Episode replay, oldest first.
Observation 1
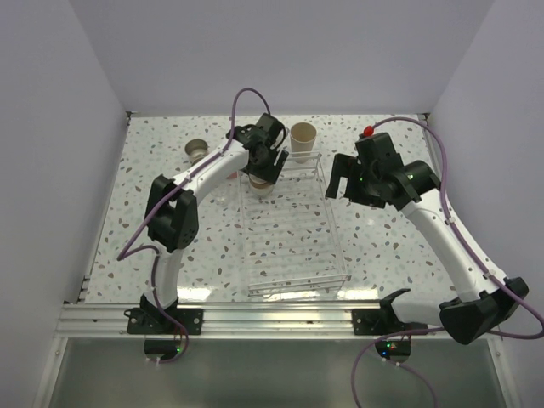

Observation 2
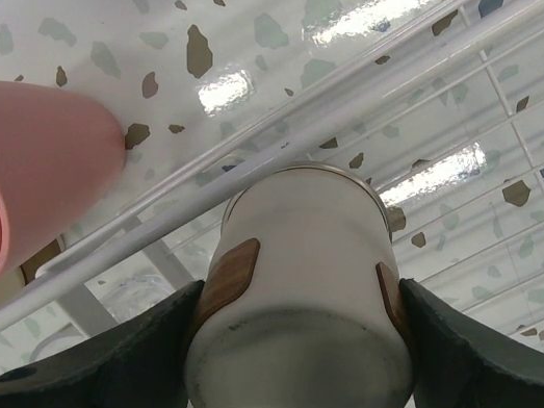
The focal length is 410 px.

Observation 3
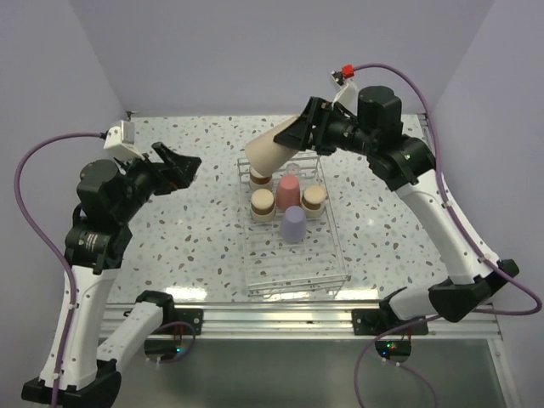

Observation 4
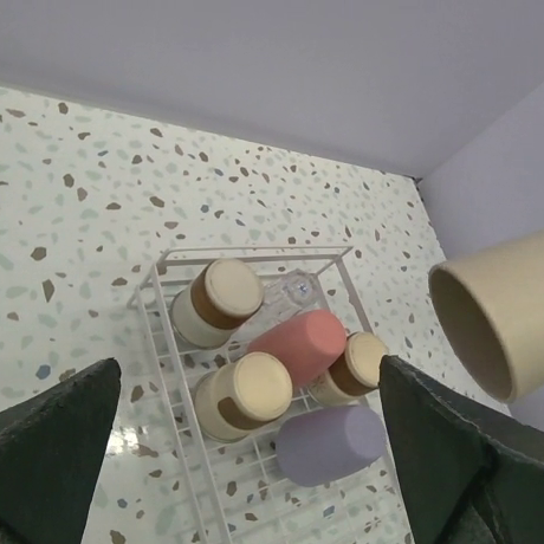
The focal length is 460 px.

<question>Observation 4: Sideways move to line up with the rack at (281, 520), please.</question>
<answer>0.014 meters right.</answer>
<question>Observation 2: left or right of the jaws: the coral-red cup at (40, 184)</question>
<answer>Left.</answer>
